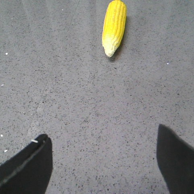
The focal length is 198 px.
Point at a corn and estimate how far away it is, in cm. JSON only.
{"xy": [114, 26], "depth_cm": 41.4}
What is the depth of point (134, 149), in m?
0.28
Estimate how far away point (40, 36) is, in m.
0.46
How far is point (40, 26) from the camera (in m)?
0.49
